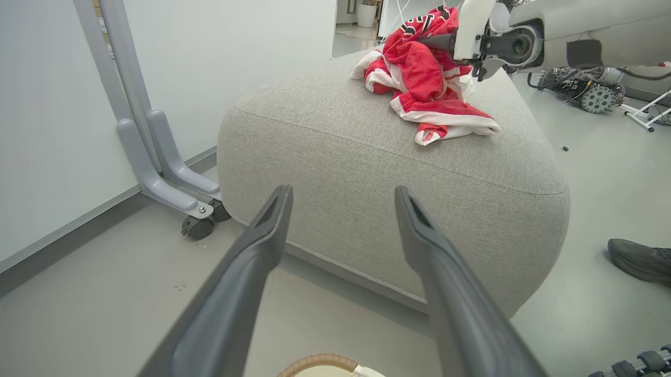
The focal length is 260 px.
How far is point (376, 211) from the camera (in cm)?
34.8
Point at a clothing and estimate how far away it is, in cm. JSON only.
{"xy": [429, 89], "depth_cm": 34.7}
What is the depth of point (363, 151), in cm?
34.5
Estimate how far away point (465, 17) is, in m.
0.267
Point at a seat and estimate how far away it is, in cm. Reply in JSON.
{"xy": [377, 178], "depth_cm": 33.7}
